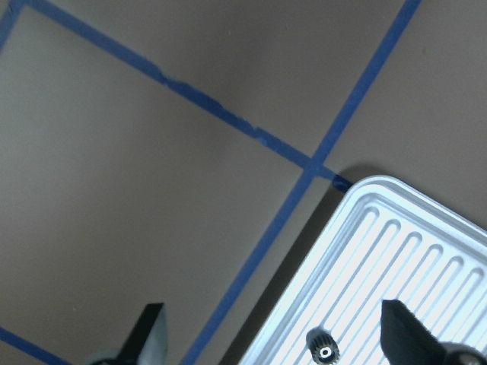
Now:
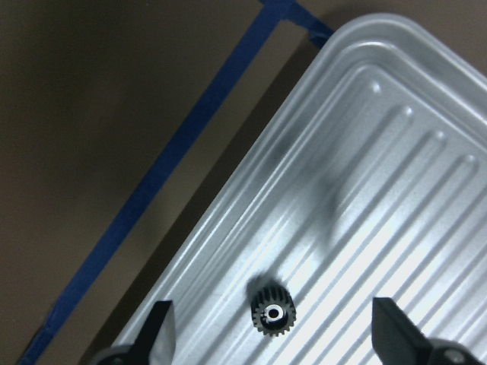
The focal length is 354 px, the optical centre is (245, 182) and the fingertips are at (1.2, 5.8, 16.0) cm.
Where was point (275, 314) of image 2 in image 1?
[326, 353]
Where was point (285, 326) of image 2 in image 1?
[333, 360]
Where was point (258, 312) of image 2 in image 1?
[316, 353]
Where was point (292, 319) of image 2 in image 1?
[337, 355]
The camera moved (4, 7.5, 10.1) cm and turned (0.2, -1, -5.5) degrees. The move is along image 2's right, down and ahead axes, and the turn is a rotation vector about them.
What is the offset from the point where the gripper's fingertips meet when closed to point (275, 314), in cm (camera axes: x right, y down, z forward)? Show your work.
In image 1: (326, 353)
Lens distortion: small
Corrected for the turn = (326, 353) rotated by (-0.2, 1, 5.5) degrees = (316, 362)
Disparity in y = 362 - 314 = 48 px
Pixels from centre = 362 - 182 = 180 px
Depth = (focal length × move down - pixels from centre × move ahead) / disparity = (354 × 7.5 - 180 × 10.1) / 48 = (2655 - 1818) / 48 = 837 / 48 = 17.4 cm
Right of the camera = (x - centre x) × depth / focal length = (275 - 245) × 17.4 / 354 = 1.5 cm
Down from the camera = (y - centre y) × depth / focal length = (314 - 182) × 17.4 / 354 = 6.5 cm
From the fingertips = (right, down, depth) - fingertips = (1.5, 6.5, 17.4) - (1.2, 5.8, 16.0) = (0.3, 0.7, 1.4) cm
Between the fingers? maybe
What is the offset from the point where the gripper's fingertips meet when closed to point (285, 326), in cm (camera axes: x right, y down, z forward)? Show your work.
In image 1: (333, 360)
Lens distortion: small
Corrected for the turn = (333, 360) rotated by (-0.2, 1, 5.5) degrees = (322, 370)
Disparity in y = 370 - 326 = 44 px
Pixels from centre = 370 - 182 = 188 px
Depth = (focal length × move down - pixels from centre × move ahead) / disparity = (354 × 7.5 - 188 × 10.1) / 44 = (2655 - 1898.8) / 44 = 756.2 / 44 = 17.2 cm
Right of the camera = (x - centre x) × depth / focal length = (285 - 245) × 17.2 / 354 = 1.9 cm
Down from the camera = (y - centre y) × depth / focal length = (326 - 182) × 17.2 / 354 = 7.0 cm
From the fingertips = (right, down, depth) - fingertips = (1.9, 7.0, 17.2) - (1.2, 5.8, 16.0) = (0.7, 1.2, 1.2) cm
Between the fingers? maybe
